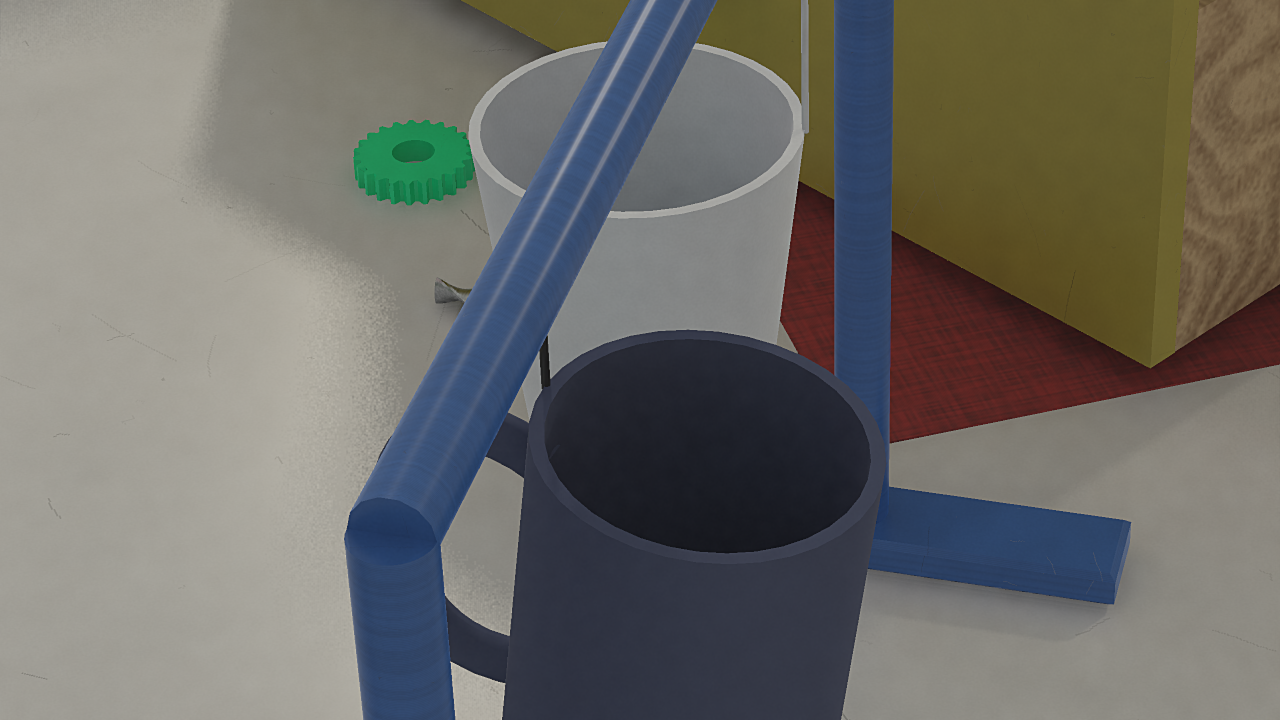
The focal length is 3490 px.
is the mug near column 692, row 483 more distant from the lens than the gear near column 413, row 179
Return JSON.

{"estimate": false}

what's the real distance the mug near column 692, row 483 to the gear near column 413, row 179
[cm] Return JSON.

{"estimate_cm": 51.5}

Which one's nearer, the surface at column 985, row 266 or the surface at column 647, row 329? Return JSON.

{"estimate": "surface at column 647, row 329"}

